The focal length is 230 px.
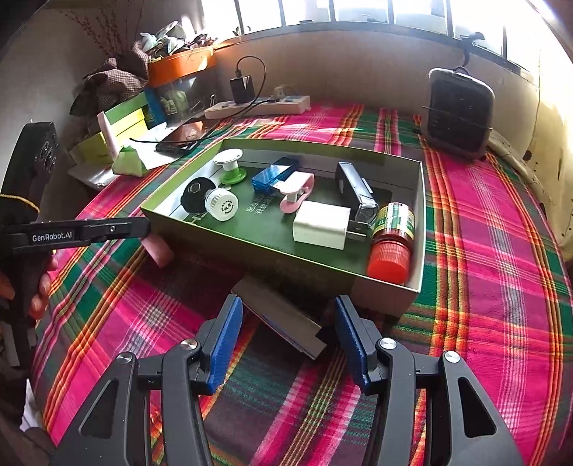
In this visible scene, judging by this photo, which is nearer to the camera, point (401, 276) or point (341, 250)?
point (401, 276)

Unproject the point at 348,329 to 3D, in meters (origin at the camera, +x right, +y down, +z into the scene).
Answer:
(0.027, 0.041, 0.088)

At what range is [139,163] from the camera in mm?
309

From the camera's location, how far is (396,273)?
127 millimetres

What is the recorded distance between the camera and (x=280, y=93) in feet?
1.481

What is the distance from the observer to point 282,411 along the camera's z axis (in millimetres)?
99

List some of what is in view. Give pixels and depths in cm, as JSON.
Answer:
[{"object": "grey heater", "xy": [458, 110], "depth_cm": 22.3}, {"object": "grey flat case", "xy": [279, 317], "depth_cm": 13.2}, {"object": "box", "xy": [250, 250], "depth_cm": 14.6}]

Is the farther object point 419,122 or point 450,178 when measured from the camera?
point 419,122

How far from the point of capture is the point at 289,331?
0.411 feet

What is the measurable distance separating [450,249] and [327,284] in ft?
0.397

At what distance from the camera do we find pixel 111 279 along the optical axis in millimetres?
181

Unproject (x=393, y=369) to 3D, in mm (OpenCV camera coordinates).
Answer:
(36, 45, 59)

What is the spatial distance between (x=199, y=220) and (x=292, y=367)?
16.3cm

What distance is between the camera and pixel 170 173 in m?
0.314

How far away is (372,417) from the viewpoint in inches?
3.49

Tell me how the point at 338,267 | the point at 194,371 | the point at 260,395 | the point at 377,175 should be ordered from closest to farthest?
the point at 194,371 → the point at 260,395 → the point at 338,267 → the point at 377,175

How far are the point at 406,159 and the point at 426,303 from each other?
13.8cm

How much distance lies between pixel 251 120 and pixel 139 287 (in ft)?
1.294
